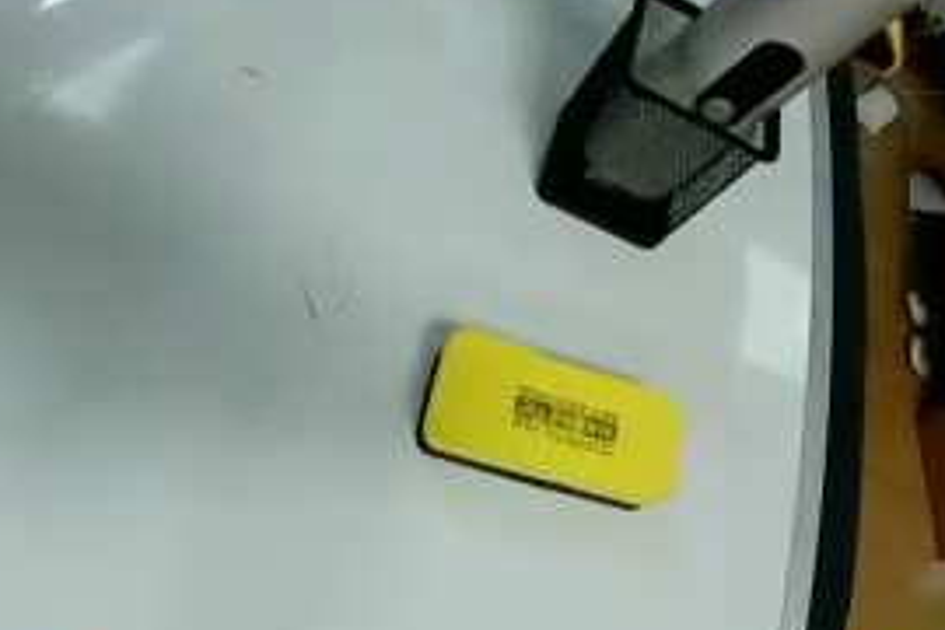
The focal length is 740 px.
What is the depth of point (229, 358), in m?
0.28
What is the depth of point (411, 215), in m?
0.33
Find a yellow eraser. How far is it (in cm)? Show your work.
Pixel: (519, 414)
Edge pixels: (433, 385), (681, 461)
Apparent size = √((681 - 433)² + (461 - 385)²) = 259 px
True size ≈ 11.1 cm
Depth = focal length · true size / apparent size = 740 · 11.1 / 259 = 31.7 cm
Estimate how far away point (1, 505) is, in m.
0.23
